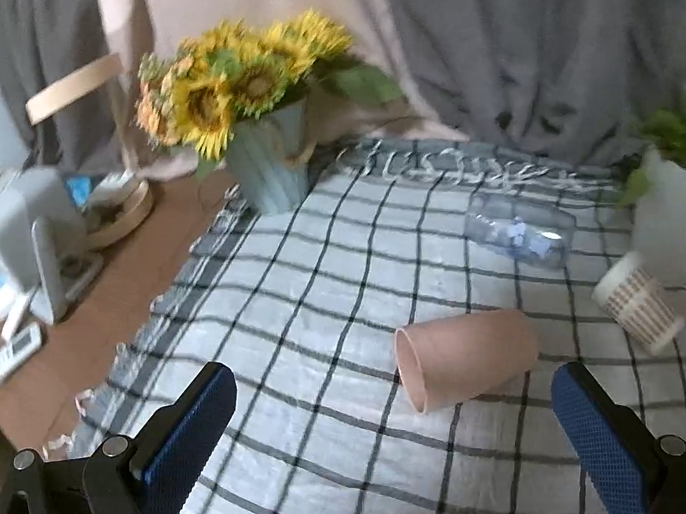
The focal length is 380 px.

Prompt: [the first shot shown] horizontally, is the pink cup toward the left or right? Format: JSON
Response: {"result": "right"}

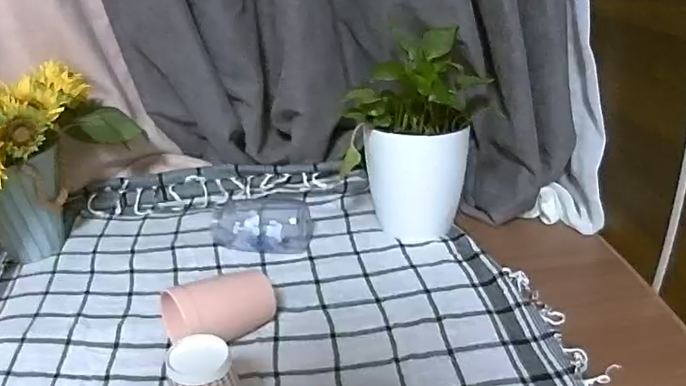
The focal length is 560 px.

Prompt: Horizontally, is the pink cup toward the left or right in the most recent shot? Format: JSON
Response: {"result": "left"}

